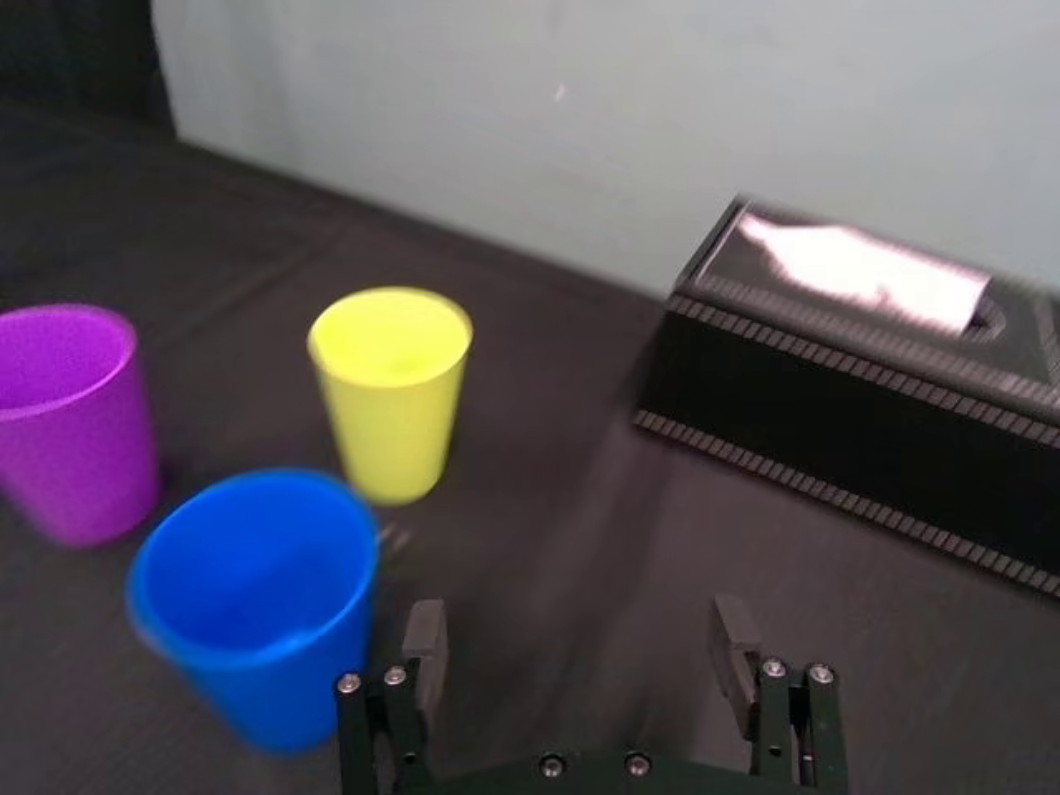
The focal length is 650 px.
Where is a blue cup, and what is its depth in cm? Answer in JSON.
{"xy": [257, 595], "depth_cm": 23.0}
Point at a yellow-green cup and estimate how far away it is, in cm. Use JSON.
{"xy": [393, 390], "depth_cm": 24.9}
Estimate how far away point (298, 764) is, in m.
0.217
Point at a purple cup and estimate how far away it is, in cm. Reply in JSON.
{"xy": [70, 424], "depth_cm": 22.4}
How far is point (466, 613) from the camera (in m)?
0.270
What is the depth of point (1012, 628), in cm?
29.6
